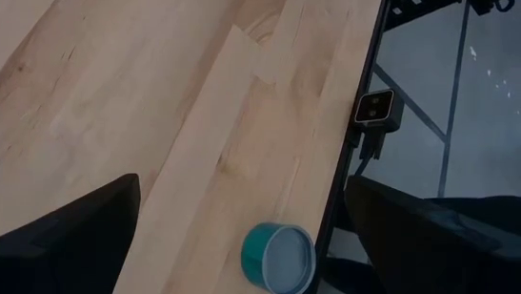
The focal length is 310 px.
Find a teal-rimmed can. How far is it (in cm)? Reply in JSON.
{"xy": [278, 252], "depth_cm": 28.3}
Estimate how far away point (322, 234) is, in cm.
34.8
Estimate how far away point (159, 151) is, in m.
0.267
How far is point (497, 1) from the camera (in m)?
0.589
